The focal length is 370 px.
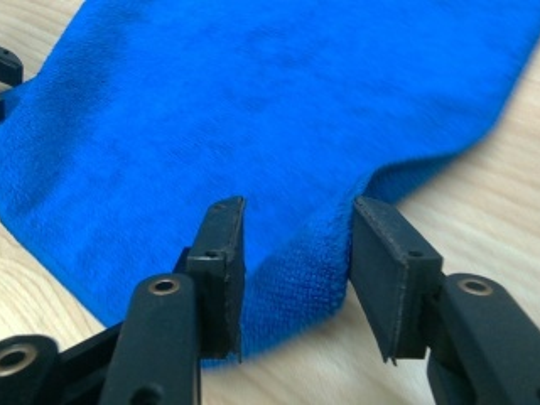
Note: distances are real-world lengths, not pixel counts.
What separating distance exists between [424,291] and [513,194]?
91 mm

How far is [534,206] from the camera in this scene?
132 mm

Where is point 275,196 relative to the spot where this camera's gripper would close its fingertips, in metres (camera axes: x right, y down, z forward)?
(-0.006, -0.009, 0.042)

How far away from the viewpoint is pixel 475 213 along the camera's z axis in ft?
0.445

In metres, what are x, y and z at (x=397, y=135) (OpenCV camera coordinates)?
(0.054, -0.028, 0.156)

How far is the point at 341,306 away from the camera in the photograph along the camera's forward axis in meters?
0.118

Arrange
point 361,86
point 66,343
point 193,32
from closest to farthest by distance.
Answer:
point 66,343
point 361,86
point 193,32

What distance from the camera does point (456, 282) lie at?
0.067m

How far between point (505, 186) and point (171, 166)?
14.1cm

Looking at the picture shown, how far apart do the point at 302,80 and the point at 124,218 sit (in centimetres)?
11.1

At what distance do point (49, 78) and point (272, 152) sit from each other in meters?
0.144

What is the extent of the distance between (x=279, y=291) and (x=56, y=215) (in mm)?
130

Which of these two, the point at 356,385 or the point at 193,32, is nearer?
the point at 356,385

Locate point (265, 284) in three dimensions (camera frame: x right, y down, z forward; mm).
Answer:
(-1, 24, 109)

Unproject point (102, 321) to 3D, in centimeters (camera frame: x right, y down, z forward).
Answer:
(-6.4, 4.5, 13.8)

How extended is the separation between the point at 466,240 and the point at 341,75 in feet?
0.325

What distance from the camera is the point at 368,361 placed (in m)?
0.120

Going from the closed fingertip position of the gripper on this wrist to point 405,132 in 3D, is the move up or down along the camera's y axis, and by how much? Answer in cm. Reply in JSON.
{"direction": "up", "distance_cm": 3.6}

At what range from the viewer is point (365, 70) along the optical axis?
0.593 ft

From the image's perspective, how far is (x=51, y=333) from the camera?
0.148m

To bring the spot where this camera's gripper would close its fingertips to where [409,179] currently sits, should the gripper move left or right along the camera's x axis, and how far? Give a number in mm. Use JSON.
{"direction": "right", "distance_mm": 44}

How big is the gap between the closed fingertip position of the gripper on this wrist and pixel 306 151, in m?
0.059

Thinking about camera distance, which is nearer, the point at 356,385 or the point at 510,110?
the point at 356,385

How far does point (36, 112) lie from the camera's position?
0.202 meters

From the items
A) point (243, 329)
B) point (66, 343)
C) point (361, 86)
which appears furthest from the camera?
point (361, 86)

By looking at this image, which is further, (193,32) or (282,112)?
(193,32)

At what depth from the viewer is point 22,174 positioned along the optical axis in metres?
0.187
